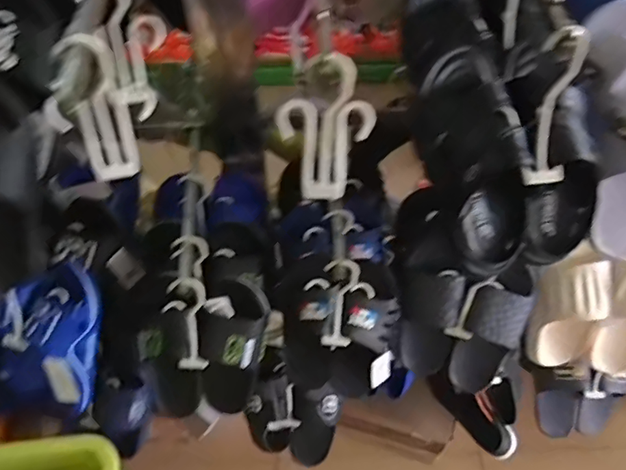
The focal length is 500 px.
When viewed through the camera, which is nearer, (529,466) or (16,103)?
(16,103)

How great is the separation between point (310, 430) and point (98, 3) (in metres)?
0.862

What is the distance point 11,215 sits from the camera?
615 millimetres

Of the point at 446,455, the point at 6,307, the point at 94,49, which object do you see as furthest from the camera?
the point at 446,455

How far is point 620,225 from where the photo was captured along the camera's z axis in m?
0.627

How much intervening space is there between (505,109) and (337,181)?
0.207m

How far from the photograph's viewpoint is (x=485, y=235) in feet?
2.004

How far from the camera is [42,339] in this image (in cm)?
76.7

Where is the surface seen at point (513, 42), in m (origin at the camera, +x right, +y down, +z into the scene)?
(0.254, -0.244, 0.631)

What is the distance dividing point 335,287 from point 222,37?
470mm

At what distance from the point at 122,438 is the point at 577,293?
0.941m

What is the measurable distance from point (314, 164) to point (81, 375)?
550 millimetres

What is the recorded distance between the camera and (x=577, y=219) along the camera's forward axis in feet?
2.010

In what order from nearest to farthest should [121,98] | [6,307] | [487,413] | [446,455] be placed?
[121,98], [6,307], [487,413], [446,455]

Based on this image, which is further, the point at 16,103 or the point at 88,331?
the point at 88,331

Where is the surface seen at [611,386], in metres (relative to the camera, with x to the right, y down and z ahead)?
(0.650, 0.329, 1.086)

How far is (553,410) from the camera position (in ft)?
3.663

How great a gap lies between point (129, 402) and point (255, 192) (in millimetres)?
549

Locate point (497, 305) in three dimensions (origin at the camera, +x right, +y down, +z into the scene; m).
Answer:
(0.294, 0.112, 0.794)

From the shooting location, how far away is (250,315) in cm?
77.9

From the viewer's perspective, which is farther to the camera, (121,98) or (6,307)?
(6,307)

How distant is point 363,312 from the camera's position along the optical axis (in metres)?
0.792

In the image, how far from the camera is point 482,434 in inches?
44.57
